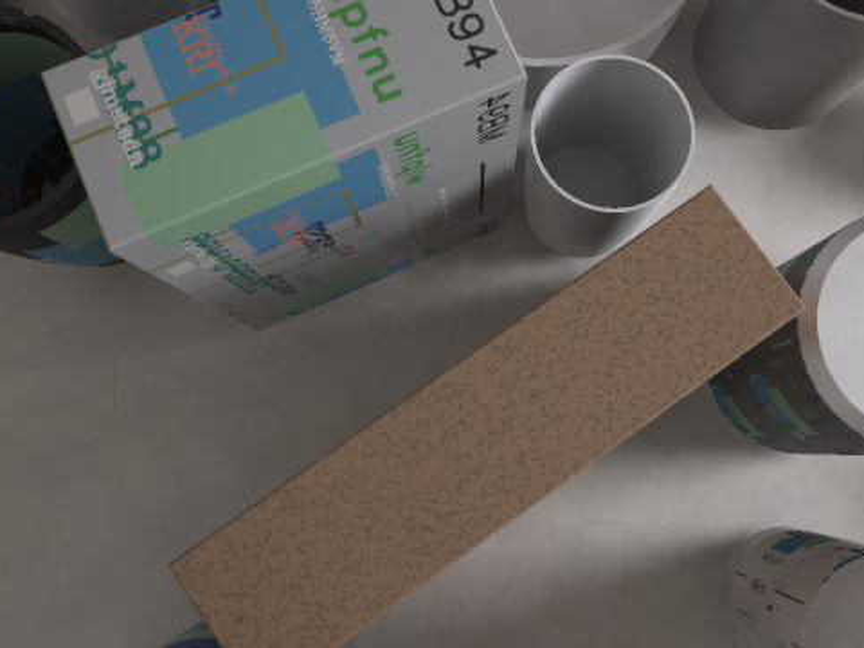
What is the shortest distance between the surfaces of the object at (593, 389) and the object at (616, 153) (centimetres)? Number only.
0.9
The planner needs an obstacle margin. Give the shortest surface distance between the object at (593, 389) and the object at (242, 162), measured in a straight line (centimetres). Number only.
4.7
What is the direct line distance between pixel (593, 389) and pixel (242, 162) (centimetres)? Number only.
10.7
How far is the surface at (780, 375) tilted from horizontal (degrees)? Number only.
90
